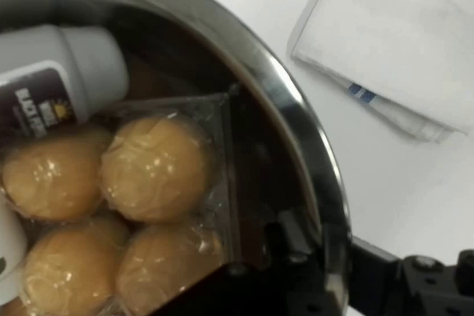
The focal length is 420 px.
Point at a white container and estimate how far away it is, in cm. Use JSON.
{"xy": [1, 87], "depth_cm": 15.5}
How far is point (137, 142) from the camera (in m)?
0.172
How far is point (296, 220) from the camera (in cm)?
15.6
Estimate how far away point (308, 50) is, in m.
0.380
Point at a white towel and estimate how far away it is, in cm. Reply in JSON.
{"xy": [422, 48], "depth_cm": 35.6}
